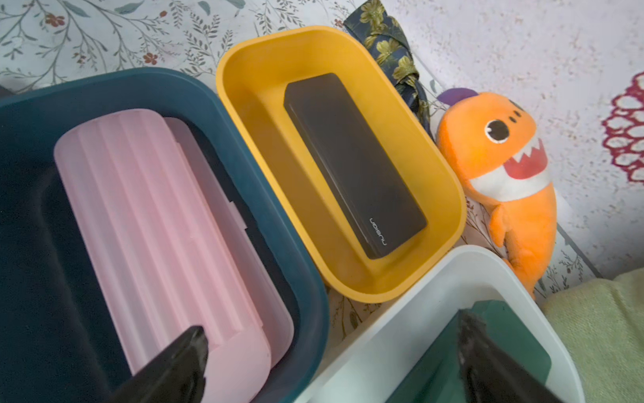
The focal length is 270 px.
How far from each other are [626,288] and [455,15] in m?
0.379

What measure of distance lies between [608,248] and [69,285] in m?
0.628

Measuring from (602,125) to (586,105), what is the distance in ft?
0.099

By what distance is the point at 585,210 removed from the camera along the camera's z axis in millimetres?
374

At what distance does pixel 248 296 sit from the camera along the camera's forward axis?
19.3 cm

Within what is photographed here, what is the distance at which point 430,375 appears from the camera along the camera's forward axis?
0.227 meters

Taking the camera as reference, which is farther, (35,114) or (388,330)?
(388,330)

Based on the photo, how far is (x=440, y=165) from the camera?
10.22 inches

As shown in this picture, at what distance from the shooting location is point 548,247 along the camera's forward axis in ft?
0.960

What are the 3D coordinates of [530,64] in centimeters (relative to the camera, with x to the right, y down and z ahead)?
(28.4, -17.4, 34.2)

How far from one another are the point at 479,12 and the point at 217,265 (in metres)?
0.450

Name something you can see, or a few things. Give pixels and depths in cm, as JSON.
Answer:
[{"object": "yellow tub", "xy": [252, 143], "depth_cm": 20.9}, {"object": "blue tub", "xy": [219, 131], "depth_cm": 22.5}]

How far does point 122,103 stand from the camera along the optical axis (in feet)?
0.693

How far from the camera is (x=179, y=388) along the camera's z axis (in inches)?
3.35

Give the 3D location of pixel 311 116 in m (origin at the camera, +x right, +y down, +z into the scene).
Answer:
(-0.011, -0.084, 0.278)

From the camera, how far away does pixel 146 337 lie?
0.549ft

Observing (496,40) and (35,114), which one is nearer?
(35,114)

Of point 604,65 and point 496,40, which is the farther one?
point 496,40
